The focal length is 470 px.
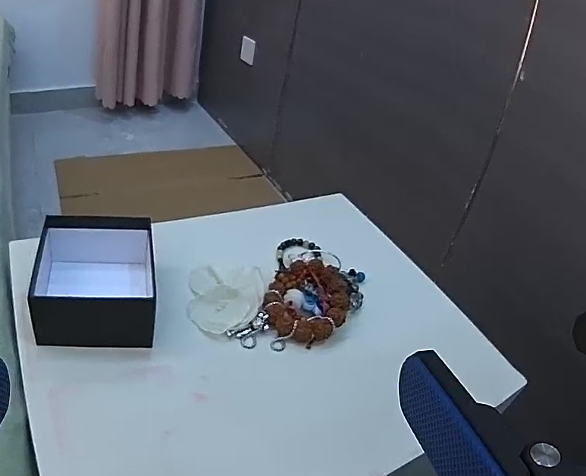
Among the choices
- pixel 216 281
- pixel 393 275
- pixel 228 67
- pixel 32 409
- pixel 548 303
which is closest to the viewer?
pixel 32 409

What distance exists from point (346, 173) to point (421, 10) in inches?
18.31

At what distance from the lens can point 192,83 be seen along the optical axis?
1858 mm

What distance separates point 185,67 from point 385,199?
113.4 centimetres

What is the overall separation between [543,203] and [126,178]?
3.883 feet

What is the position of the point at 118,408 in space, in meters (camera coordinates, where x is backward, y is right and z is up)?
(-0.325, -0.129, -0.134)

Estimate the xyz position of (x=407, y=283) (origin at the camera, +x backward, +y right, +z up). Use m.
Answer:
(-0.529, 0.134, -0.052)

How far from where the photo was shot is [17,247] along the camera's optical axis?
0.432 m

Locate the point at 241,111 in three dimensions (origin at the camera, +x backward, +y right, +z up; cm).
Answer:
(-165.6, -18.1, 46.1)

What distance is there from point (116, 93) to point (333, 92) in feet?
3.116

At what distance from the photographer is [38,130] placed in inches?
60.77

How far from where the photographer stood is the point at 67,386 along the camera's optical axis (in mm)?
325

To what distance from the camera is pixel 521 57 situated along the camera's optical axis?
0.715 m

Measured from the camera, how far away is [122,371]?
13.94 inches

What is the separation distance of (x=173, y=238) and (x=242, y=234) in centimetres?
8.2

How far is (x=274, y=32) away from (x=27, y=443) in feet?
4.484

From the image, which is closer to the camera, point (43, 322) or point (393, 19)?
point (43, 322)

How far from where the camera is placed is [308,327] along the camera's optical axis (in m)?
0.424

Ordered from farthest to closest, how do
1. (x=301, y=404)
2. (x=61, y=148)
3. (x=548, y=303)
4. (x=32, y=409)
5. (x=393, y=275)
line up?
1. (x=61, y=148)
2. (x=548, y=303)
3. (x=393, y=275)
4. (x=301, y=404)
5. (x=32, y=409)

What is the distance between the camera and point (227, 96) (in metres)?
1.733

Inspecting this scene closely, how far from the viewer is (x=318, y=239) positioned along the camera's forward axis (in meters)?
0.566

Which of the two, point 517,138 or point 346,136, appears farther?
point 346,136

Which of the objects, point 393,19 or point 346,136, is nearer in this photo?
point 393,19
